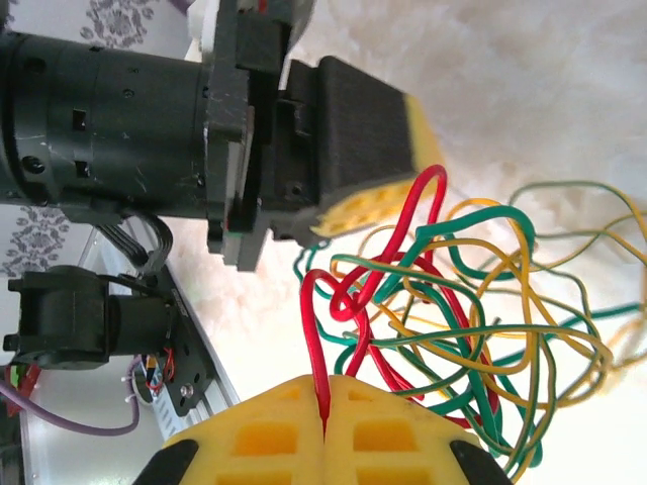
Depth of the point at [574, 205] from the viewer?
In camera coordinates, the point at [574, 205] has a depth of 19.8 cm.

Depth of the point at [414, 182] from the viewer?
In camera coordinates, the point at [414, 182] has a depth of 13.3 cm.

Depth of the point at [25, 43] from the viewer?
In camera coordinates, the point at [25, 43] has a depth of 11.5 cm.

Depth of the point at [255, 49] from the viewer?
In camera coordinates, the point at [255, 49] has a depth of 10.7 cm.

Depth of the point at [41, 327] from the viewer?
In camera coordinates, the point at [41, 327] has a depth of 31.9 cm.

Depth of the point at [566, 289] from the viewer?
In camera coordinates, the point at [566, 289] has a depth of 19.5 cm.

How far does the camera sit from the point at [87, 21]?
The point at [87, 21] sits 49.9 cm from the camera.

